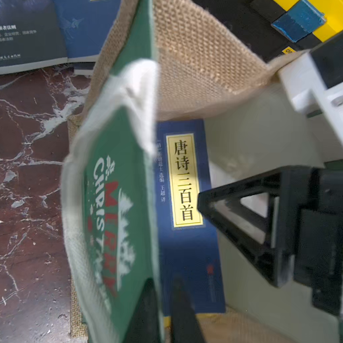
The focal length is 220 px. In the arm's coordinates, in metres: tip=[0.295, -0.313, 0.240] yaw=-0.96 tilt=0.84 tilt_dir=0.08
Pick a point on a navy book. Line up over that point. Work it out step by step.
Navy book: pixel (184, 175)
Spot straight below the gripper: (74, 239)
Error right in the image ≈ 0.088 m
Error up in the image ≈ 0.067 m
Image right, in the arm's axes = (cos(yaw), sin(yaw)) = (cos(-0.96), sin(-0.96)) = (0.574, -0.819)
Image up, in the arm's axes = (-sin(yaw), cos(yaw)) = (0.819, 0.574)
Move = error right · image right + error up · image up = 0.088 · (0.574, -0.819) + 0.067 · (0.819, 0.574) = (0.105, -0.034) m
Target = tip + move = (0.295, -0.313) + (0.105, -0.034) = (0.400, -0.347) m
Distance to move = √(0.105² + (-0.034)²) = 0.110 m
Lined up before moving (within 0.02 m)? 0.110 ≥ 0.02, so no
